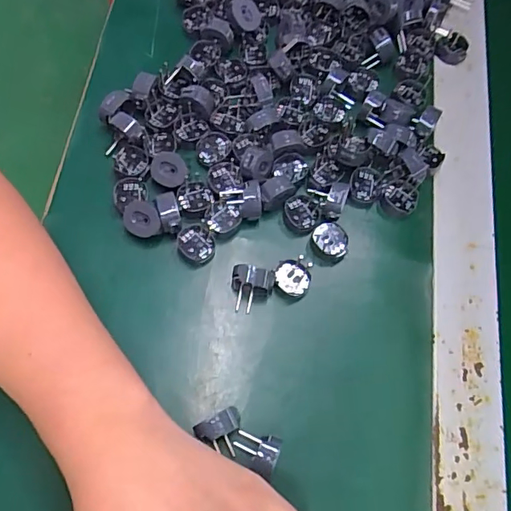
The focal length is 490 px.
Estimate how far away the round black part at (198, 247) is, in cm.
36.3
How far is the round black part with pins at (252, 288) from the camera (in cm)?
34.7
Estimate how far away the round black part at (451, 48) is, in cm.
44.1
